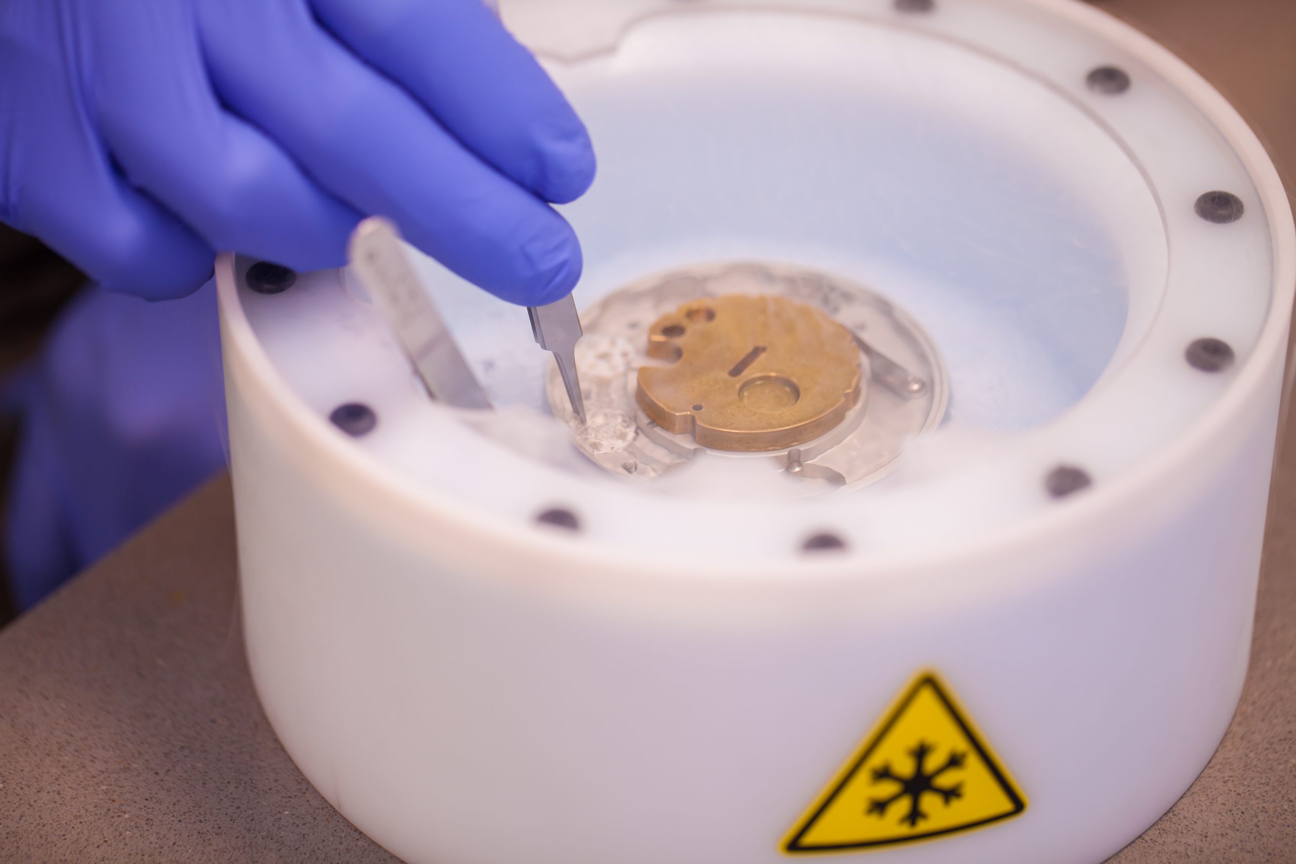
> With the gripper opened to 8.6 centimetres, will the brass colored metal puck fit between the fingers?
Yes
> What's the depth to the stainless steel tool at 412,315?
Around 35.1 centimetres
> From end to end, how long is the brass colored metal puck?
Around 5.1 centimetres
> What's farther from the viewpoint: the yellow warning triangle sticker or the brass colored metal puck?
The brass colored metal puck
